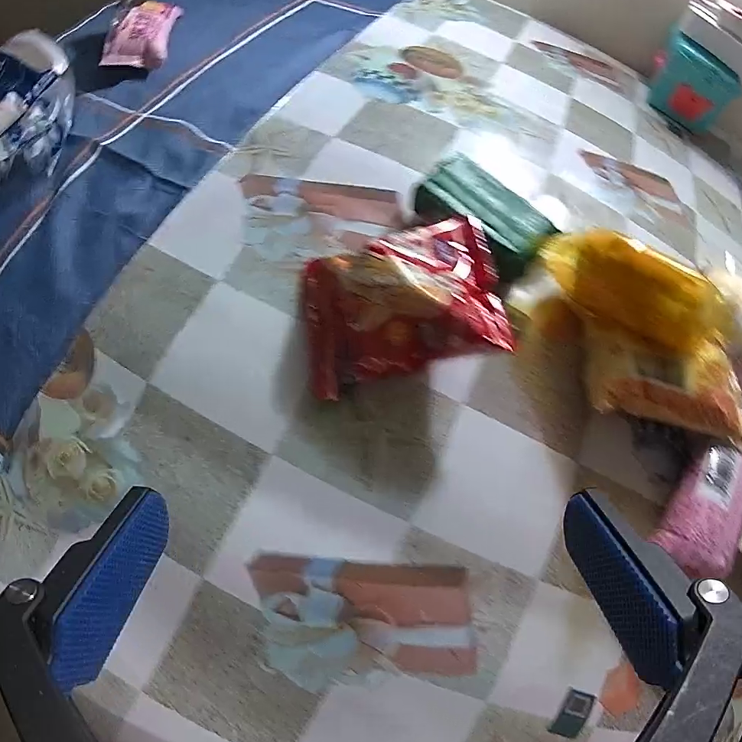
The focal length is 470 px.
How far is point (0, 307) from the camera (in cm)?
20.6
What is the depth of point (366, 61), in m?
0.32
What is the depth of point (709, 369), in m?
0.20
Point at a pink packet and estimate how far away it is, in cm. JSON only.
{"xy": [137, 43], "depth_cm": 26.8}
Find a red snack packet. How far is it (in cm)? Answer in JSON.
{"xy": [396, 305], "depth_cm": 19.6}
